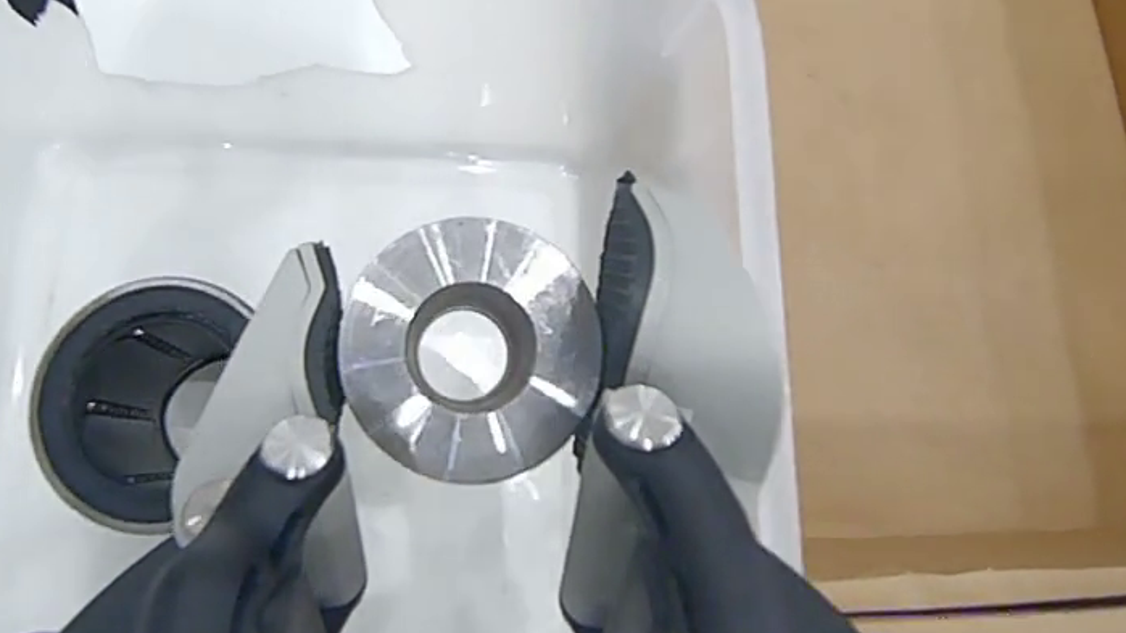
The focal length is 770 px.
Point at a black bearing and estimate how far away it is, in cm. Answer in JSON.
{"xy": [113, 414], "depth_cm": 16.6}
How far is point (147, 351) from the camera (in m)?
0.172
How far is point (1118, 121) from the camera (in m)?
0.286
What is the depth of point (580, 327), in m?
0.114
